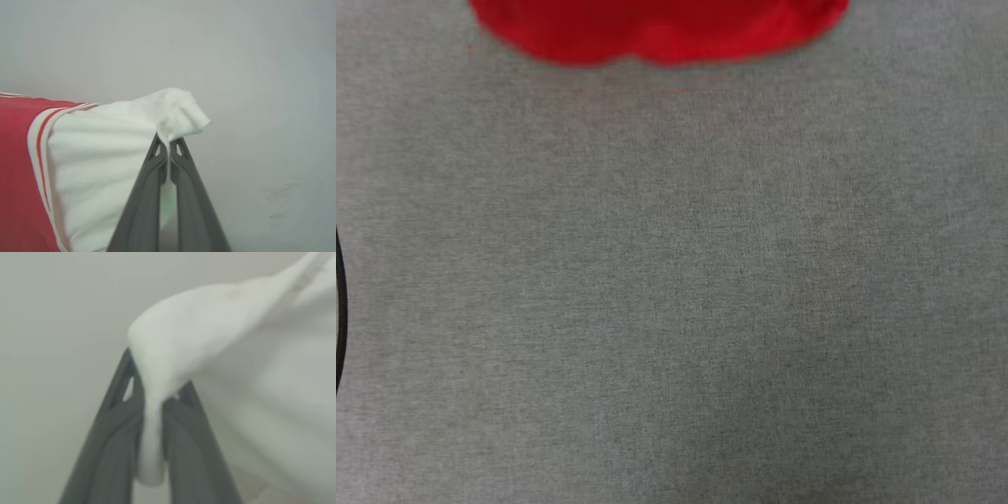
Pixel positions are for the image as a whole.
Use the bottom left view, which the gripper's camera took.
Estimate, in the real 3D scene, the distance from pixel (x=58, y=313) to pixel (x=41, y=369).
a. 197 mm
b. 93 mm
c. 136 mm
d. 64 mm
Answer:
d
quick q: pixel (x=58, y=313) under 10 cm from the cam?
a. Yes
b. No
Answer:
b
